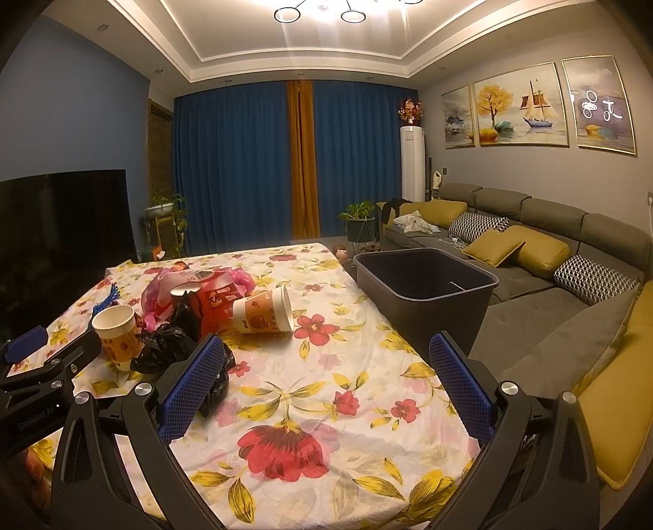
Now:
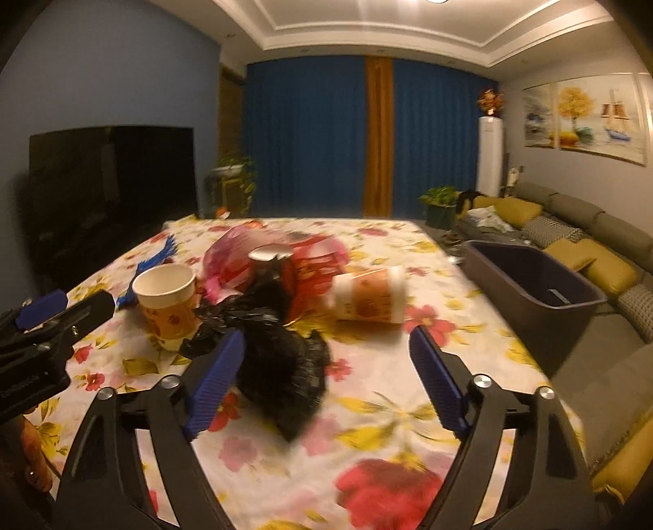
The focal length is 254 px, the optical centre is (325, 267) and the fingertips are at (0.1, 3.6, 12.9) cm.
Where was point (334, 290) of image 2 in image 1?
[234, 312]
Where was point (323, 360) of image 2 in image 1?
[229, 363]
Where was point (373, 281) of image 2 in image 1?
[260, 301]
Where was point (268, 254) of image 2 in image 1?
[182, 291]
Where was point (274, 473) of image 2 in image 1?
[198, 440]
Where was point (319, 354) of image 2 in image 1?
[226, 360]
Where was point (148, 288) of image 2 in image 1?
[103, 324]
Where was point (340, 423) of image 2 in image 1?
[240, 404]
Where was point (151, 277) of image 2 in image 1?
[103, 317]
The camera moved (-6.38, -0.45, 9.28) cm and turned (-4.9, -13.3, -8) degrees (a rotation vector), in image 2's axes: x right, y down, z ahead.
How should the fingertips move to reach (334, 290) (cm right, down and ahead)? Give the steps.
Same point in image 1: (234, 312)
Lens distortion: too large to triangulate
Depth: about 27.3 cm
Right of the camera = (x - centre x) * depth / focal length = (334 - 325) * 27.3 / 254 = 1.0 cm
Down from the camera = (y - centre y) * depth / focal length = (290 - 267) * 27.3 / 254 = 2.5 cm
Offset = (right, down, depth) - fingertips = (1.0, 2.5, 27.3) - (0.1, 3.6, 12.9) = (0.9, -1.1, 14.4) cm
Between the fingers? no
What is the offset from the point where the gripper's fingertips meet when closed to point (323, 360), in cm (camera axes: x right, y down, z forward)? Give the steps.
Same point in image 1: (229, 363)
Lens distortion: too large to triangulate
Depth: about 21.7 cm
Right of the camera: about -0.1 cm
Down from the camera: about 8.4 cm
Offset = (right, down, depth) - fingertips = (-0.1, 8.4, 21.7) - (0.1, 3.6, 12.9) = (-0.2, 4.8, 8.8) cm
Between the fingers? no
